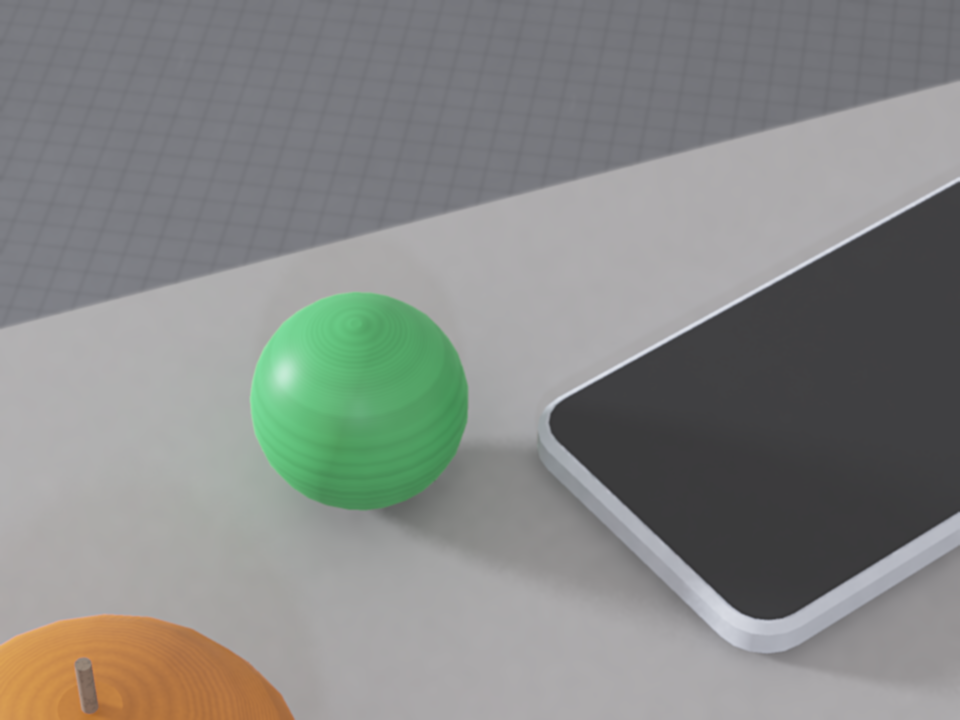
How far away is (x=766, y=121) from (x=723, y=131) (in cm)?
3.5

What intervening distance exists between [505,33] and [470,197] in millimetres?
194

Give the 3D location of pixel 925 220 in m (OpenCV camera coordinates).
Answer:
(0.089, -0.028, 0.583)

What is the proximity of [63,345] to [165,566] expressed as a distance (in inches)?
2.44

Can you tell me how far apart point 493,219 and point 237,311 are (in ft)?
0.188

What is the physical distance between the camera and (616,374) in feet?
1.815

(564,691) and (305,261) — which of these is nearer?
(564,691)

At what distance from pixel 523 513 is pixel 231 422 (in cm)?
6.0

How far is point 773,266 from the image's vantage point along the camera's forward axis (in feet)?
1.922

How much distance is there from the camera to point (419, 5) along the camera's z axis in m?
2.318

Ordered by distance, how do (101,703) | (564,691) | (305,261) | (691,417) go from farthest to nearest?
(305,261) → (691,417) → (564,691) → (101,703)

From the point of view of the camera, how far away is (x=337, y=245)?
59.1cm

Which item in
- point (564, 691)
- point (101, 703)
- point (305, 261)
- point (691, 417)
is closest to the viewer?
point (101, 703)

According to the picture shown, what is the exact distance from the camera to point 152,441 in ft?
1.815

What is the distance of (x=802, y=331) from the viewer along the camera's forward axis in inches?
22.09

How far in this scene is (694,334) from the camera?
56.1 cm

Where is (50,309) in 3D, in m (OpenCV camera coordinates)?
(-0.306, -0.036, 2.077)

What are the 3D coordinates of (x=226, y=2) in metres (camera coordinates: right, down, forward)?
(-0.202, -0.285, 2.322)

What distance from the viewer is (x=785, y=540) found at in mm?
524

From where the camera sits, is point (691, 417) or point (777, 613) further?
point (691, 417)

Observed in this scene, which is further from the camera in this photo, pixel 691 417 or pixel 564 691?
pixel 691 417

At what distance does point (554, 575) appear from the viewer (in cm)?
52.9

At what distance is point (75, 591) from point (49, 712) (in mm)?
98
